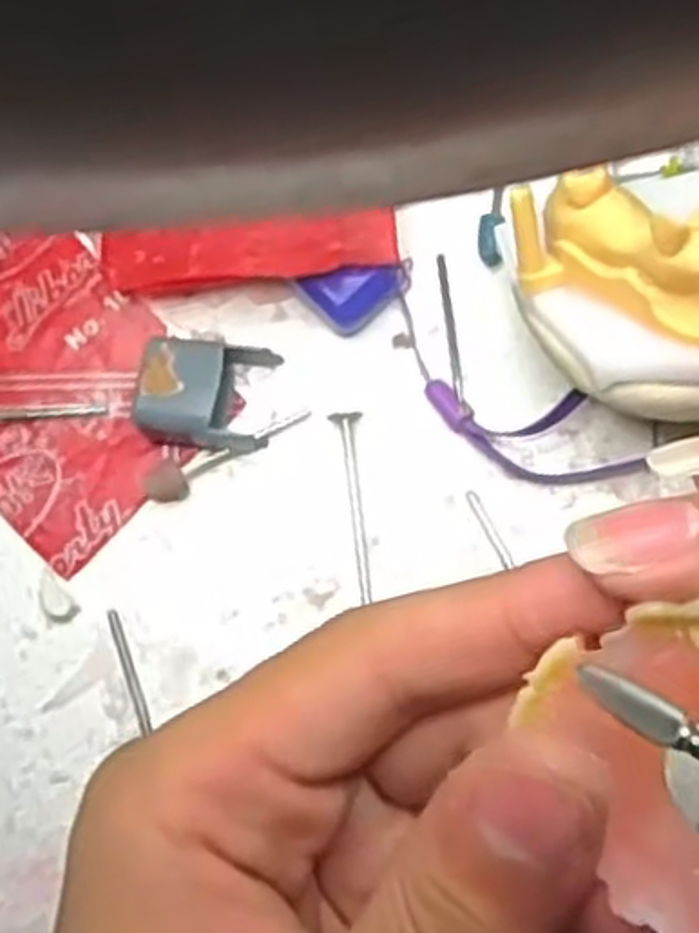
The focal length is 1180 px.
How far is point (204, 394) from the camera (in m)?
0.27
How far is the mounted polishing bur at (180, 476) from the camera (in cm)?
27.6
